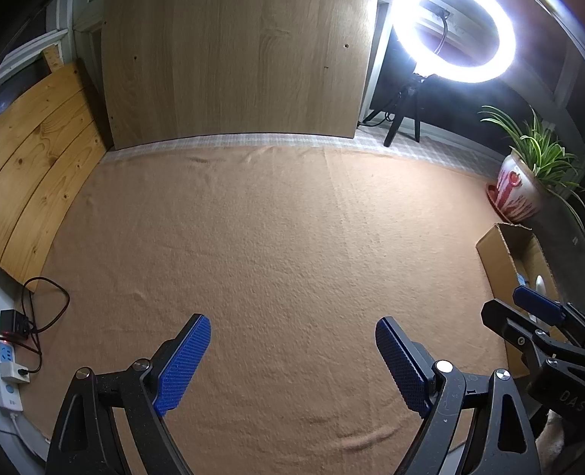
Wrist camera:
### What is the direct line distance between the tan cloth at (276,239) and the upright wood panel at (235,65) (m)?
0.344 m.

### What is the direct line distance between the spot at (422,228) and the spot at (373,270) (m)?
0.132 m.

### What is the direct line distance between the spot at (309,260) and the spot at (156,331) (m)?
0.199 m.

### What is the direct line distance between the spot at (185,148) and the spot at (330,232) (m)?
0.326 m.

### From the camera, how far is the tan cloth at (276,239) (m)?
0.294 m.

